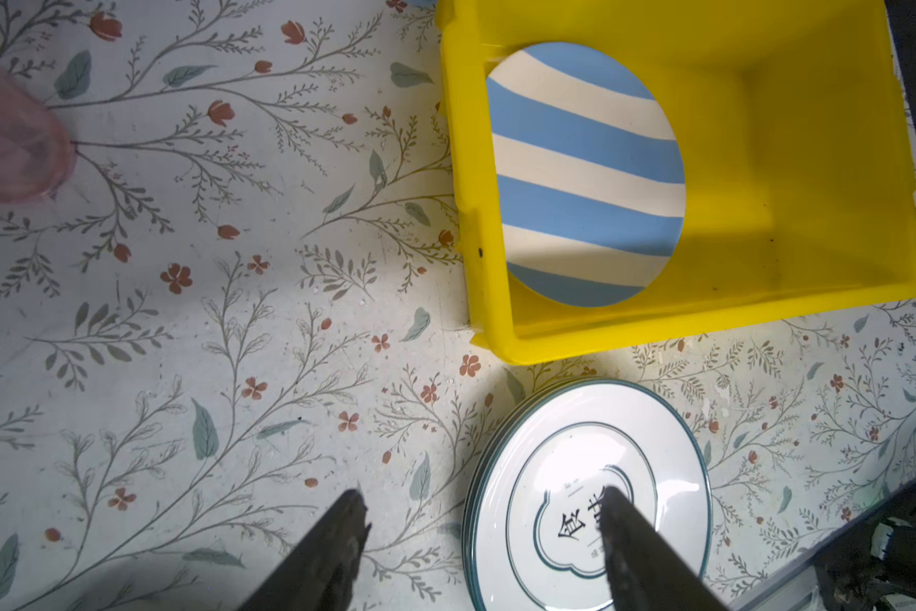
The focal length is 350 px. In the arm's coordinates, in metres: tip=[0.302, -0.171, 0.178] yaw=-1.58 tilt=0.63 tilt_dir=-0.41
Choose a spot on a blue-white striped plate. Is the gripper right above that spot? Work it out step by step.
Blue-white striped plate: pixel (589, 168)
Spot straight below the gripper: (412, 409)
Error right in the picture: about 0.140 m
Error up in the picture: about 0.180 m
Picture right, in the arm's axes = (cos(yaw), sin(yaw)) = (cos(-1.58), sin(-1.58)) = (-0.009, -1.000)
Picture up, in the arm's axes = (-sin(yaw), cos(yaw)) = (1.000, -0.009)
Move = error right * picture right + error up * picture up = 0.140 * (-0.009, -1.000) + 0.180 * (1.000, -0.009) = (0.179, -0.142) m
Target = tip + move = (0.302, -0.171) + (0.179, -0.142) = (0.481, -0.313) m
Length of the move = sqrt(0.179^2 + (-0.142)^2) = 0.228 m
Lined up (within 0.02 m)? 0.228 >= 0.02, so no
